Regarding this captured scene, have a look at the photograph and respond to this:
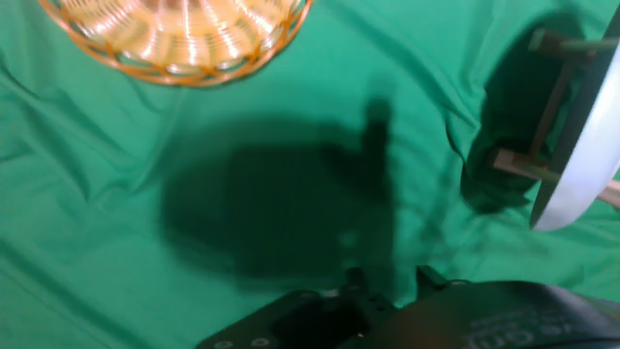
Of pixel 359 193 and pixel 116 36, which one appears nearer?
pixel 116 36

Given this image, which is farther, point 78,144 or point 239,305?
point 239,305

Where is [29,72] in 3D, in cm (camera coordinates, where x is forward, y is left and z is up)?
(35.8, 23.3, 8.5)

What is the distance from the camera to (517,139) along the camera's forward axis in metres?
0.425

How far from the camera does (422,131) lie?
41.4 centimetres

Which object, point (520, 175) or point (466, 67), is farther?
point (520, 175)

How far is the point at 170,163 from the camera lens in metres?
0.393

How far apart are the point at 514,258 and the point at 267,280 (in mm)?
260

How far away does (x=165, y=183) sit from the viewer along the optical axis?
39.7cm

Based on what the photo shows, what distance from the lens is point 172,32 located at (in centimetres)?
35.8

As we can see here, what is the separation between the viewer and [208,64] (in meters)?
0.357

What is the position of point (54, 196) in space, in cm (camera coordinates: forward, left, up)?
(38.8, 23.0, -1.8)

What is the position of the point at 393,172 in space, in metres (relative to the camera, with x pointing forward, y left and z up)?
(0.422, -0.075, 0.004)

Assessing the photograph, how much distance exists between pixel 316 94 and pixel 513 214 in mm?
237

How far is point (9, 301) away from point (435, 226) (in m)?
0.414

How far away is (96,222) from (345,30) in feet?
0.922

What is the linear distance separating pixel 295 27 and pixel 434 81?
0.139m

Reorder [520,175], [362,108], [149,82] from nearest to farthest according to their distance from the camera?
[149,82]
[362,108]
[520,175]

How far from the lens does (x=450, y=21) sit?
1.284 ft

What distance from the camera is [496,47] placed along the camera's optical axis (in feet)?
1.321

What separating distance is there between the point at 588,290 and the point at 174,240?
445mm

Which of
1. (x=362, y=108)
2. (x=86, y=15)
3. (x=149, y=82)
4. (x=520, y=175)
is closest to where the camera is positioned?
(x=86, y=15)

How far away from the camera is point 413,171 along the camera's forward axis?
424 millimetres
